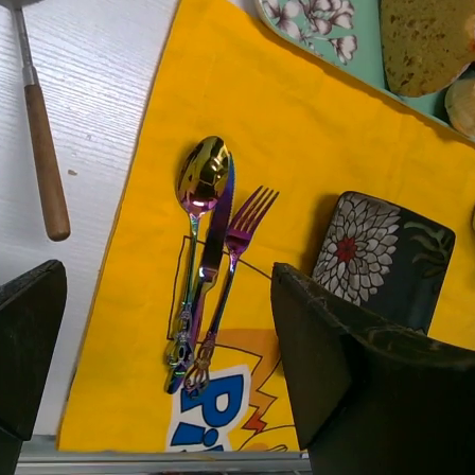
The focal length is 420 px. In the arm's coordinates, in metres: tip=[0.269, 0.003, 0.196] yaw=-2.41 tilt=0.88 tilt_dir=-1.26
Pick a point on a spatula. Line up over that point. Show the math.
Spatula: at (32, 94)
Going straight down, the gripper lands at: (68, 224)
Error right in the image ~ -0.028 m
Error up in the image ~ 0.086 m
Image right, in the arm's axes = (cos(yaw), sin(yaw)) = (cos(-2.41), sin(-2.41)) = (-0.744, -0.668)
Image up, in the arm's axes = (-sin(yaw), cos(yaw)) = (0.668, -0.744)
Move = error right * image right + error up * image up = -0.028 * (-0.744, -0.668) + 0.086 * (0.668, -0.744) = (0.078, -0.045) m
Target = tip + move = (0.269, 0.003) + (0.078, -0.045) = (0.347, -0.042) m
Distance to move = sqrt(0.078**2 + (-0.045)**2) = 0.090 m
Lined up before the move (within 0.02 m)? 0.090 >= 0.02, so no
